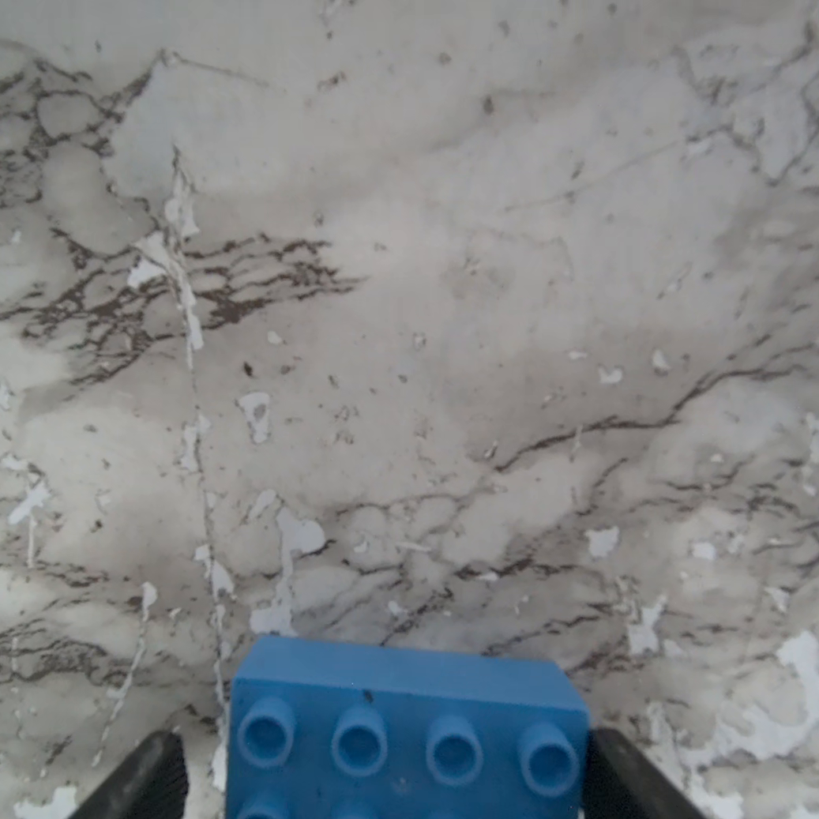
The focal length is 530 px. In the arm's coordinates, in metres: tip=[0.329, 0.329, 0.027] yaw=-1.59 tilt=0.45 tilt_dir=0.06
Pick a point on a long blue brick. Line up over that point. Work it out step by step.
Long blue brick: pixel (407, 783)
Spot straight below the gripper: (372, 768)
Error right in the image ≈ 0.006 m
Error up in the image ≈ 0.000 m
Image right, in the arm's axes = (cos(yaw), sin(yaw)) = (cos(-1.59), sin(-1.59)) = (-0.019, -1.000)
Image up, in the arm's axes = (-sin(yaw), cos(yaw)) = (1.000, -0.019)
Move = error right × image right + error up × image up = 0.006 × (-0.019, -1.000) + 0.000 × (1.000, -0.019) = (0.000, -0.006) m
Goal = tip + move = (0.329, 0.329) + (0.000, -0.006) = (0.329, 0.323) m
Distance to move = √(0.000² + (-0.006)²) = 0.006 m
Already lined up (within 0.02 m)? 0.006 < 0.02, so yes
